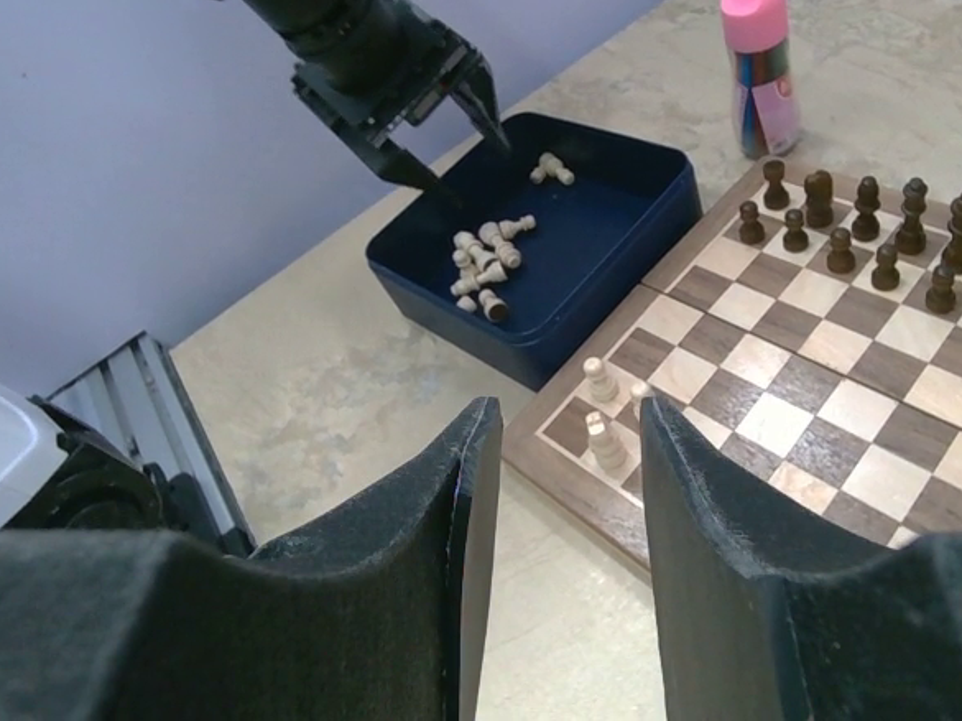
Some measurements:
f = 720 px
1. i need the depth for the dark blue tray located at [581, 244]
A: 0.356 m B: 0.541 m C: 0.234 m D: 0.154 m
B
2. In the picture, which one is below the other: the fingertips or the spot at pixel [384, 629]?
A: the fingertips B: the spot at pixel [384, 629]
B
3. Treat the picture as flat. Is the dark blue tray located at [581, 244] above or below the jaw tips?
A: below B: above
B
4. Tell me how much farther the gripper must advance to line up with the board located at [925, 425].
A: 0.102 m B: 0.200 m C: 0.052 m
A
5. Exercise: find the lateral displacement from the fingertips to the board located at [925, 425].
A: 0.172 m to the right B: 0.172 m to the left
A
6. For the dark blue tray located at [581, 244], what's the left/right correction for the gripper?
0.005 m to the right
